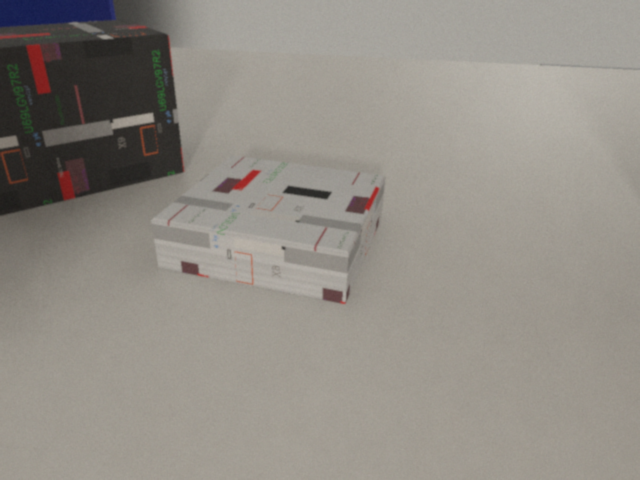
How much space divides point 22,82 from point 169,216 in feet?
0.345

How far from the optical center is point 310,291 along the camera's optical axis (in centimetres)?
20.9

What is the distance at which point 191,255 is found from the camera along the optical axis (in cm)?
21.7

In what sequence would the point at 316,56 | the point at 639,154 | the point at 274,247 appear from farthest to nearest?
the point at 316,56
the point at 639,154
the point at 274,247

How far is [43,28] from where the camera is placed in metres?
0.284

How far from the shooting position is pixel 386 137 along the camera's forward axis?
0.384m

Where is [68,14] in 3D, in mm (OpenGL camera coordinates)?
(-990, 888, -2066)

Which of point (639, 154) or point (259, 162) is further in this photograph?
point (639, 154)

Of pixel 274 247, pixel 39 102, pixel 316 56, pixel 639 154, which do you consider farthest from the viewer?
pixel 316 56

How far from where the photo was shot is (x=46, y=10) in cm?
206.9

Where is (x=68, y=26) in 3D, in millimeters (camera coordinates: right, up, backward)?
(-140, 119, -292)

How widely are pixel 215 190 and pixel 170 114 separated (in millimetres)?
85

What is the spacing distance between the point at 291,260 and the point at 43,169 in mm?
151

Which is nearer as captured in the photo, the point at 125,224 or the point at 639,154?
the point at 125,224

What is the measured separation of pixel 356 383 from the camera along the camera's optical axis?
171mm

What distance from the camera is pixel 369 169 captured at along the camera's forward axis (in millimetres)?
330

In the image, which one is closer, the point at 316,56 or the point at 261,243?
the point at 261,243

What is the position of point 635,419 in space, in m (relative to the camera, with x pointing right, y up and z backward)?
(0.097, -0.055, -0.161)

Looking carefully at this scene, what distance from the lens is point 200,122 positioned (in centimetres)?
40.4

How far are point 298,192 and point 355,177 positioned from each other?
0.108 ft

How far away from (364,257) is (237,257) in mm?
58

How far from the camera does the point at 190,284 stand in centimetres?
21.7
